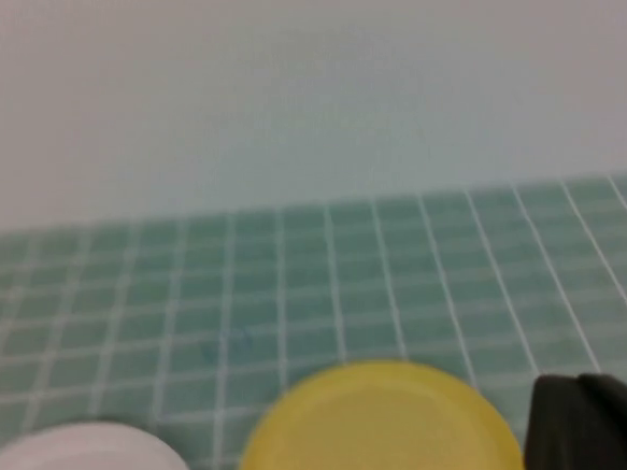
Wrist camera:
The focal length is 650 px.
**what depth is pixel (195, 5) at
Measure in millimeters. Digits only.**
506

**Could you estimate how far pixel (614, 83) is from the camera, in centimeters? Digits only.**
58

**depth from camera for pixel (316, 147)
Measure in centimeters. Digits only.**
61

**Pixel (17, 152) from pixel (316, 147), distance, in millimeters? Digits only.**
272

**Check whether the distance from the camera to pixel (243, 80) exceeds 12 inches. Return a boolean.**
True

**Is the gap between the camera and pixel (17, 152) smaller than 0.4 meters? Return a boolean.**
False

